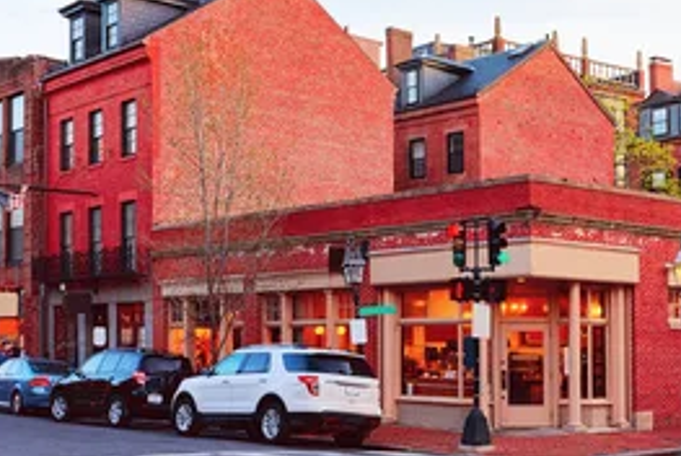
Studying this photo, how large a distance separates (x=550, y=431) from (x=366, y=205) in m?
6.80

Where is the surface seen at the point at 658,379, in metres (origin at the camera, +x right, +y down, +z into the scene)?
(6.88, 3.27, 29.36)

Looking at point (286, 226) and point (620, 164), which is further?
point (620, 164)

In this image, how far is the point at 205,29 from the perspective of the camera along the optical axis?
4143 centimetres

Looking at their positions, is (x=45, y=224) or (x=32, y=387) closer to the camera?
(x=32, y=387)

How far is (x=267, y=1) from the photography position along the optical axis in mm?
43062

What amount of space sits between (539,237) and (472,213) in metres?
1.82

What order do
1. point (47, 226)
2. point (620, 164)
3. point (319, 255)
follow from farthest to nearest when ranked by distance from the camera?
point (620, 164), point (47, 226), point (319, 255)

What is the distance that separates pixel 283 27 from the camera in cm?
4342

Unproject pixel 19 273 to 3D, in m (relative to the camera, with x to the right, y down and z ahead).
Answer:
(-10.89, 1.51, 47.51)

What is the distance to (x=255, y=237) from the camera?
3417 centimetres

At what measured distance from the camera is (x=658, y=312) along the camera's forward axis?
2957cm

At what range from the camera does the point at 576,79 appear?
5290 centimetres

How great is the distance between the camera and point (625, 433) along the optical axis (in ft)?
89.8

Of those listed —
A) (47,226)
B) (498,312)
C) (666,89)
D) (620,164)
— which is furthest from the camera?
(666,89)

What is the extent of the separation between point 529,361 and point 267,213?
8611mm

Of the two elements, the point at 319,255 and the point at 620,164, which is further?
the point at 620,164

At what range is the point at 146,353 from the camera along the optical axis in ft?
98.4

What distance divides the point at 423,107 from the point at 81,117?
43.8 ft

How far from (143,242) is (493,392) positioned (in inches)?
628

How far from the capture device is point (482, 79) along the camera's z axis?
2029 inches

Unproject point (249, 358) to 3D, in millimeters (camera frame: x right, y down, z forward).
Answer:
(-1667, 2413, 25700)

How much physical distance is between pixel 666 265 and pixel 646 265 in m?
0.84
